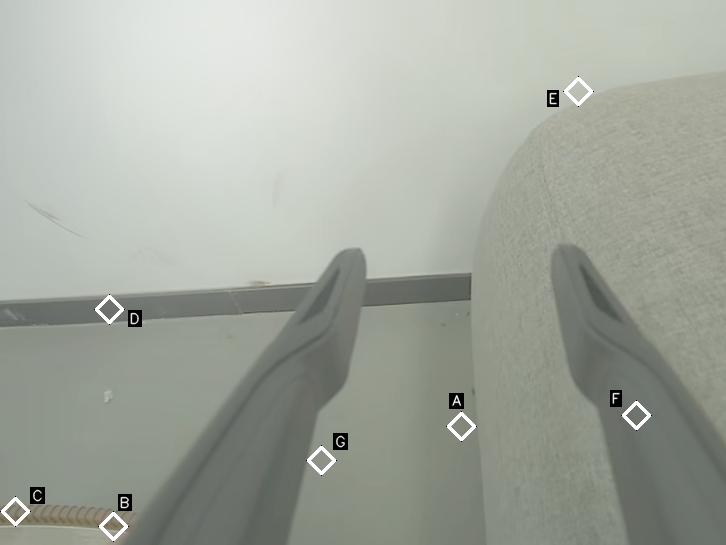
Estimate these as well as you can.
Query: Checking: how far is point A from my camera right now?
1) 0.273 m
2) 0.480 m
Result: 2) 0.480 m
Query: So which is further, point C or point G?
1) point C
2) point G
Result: 2) point G
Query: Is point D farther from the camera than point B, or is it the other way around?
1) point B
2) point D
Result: 2) point D
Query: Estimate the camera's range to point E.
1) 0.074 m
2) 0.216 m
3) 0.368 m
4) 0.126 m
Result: 3) 0.368 m
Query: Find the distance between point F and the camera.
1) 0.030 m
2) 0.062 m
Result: 2) 0.062 m
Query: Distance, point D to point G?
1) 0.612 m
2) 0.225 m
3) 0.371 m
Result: 3) 0.371 m
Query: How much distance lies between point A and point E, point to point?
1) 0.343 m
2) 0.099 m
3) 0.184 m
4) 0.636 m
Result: 1) 0.343 m
